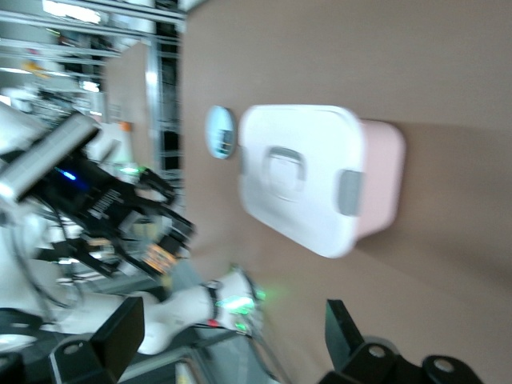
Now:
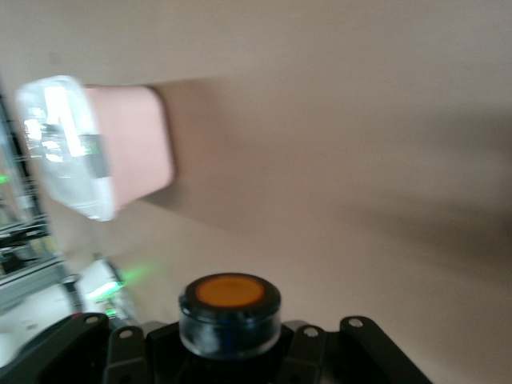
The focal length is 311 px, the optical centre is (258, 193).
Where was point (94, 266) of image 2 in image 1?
[232, 276]
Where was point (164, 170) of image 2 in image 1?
[387, 213]
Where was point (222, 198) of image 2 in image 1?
[465, 262]
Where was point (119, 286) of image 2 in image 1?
[254, 304]
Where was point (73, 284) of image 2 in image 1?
[215, 291]
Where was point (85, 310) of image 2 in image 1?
[219, 318]
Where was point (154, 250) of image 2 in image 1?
[321, 285]
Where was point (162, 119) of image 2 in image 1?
[400, 161]
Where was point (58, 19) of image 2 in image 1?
[277, 45]
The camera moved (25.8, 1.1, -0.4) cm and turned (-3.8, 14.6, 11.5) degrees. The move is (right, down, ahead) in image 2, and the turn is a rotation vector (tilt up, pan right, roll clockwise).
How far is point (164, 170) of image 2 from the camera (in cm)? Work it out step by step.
In image 1: (387, 213)
Lens distortion: small
With the camera's turn undone = (387, 213) rotated by (3.8, -14.6, -11.5) degrees = (301, 175)
Disparity in x = 301 - 164 = 137 px
Pixels from centre = 301 - 258 = 43 px
Depth = (focal length * move right - pixels from centre * move ahead) / disparity = (311 * 25.8 - 43 * (-0.4)) / 137 = (8023.8 - (-17.2)) / 137 = 8041 / 137 = 58.7 cm
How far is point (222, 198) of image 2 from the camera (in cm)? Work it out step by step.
In image 1: (465, 262)
Lens distortion: small
With the camera's turn undone = (465, 262) rotated by (3.8, -14.6, -11.5) degrees = (371, 204)
Disparity in x = 371 - 222 = 149 px
Pixels from centre = 371 - 258 = 113 px
Depth = (focal length * move right - pixels from centre * move ahead) / disparity = (311 * 25.8 - 113 * (-0.4)) / 149 = (8023.8 - (-45.2)) / 149 = 8069 / 149 = 54.2 cm
